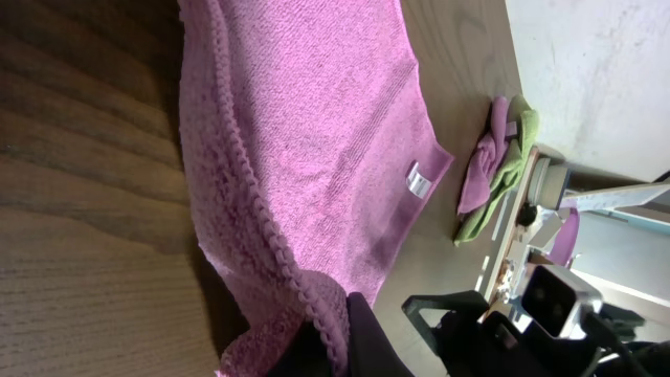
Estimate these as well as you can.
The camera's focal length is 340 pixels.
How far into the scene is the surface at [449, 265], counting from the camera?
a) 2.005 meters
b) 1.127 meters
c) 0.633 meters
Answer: c
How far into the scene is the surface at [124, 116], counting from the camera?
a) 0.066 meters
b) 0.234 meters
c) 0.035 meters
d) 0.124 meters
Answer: d
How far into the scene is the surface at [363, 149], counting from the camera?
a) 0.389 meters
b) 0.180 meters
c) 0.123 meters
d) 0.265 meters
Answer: d
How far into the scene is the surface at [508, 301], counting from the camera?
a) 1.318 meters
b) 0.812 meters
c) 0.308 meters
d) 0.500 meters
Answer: a
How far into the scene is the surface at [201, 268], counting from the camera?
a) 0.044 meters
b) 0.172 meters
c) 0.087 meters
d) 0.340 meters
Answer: b
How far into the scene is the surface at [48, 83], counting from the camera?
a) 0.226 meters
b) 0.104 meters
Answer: b
